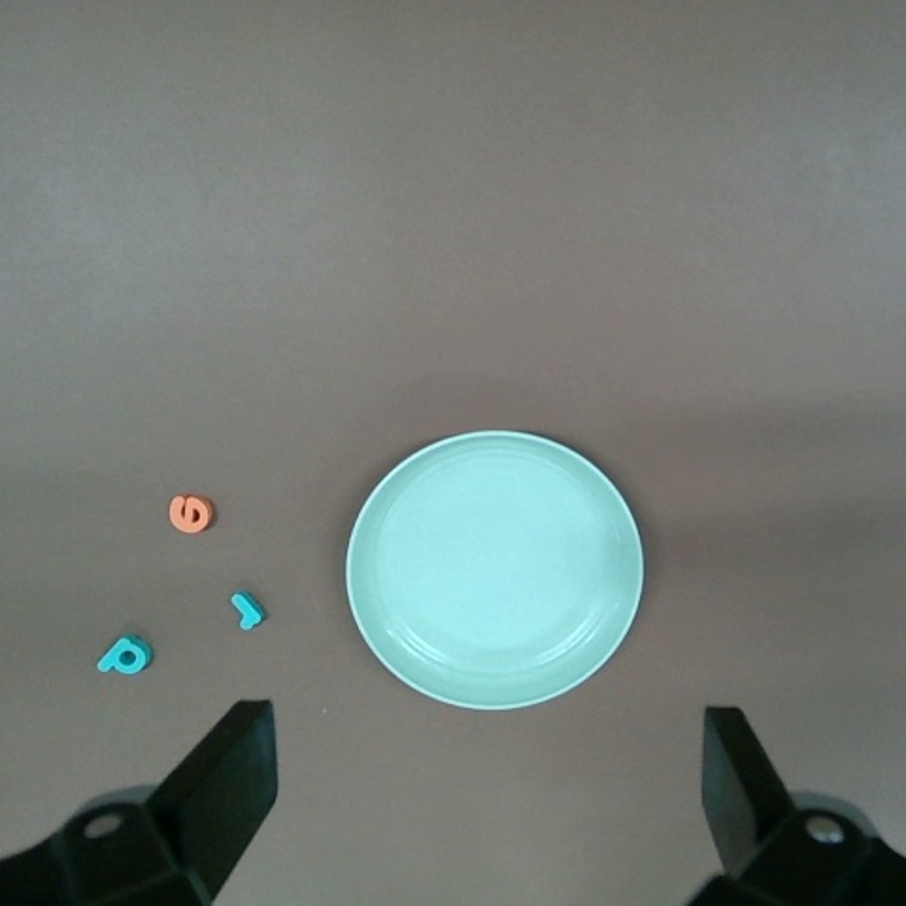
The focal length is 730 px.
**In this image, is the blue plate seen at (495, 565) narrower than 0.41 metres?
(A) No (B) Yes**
B

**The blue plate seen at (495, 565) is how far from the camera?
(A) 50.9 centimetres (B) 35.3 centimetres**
A

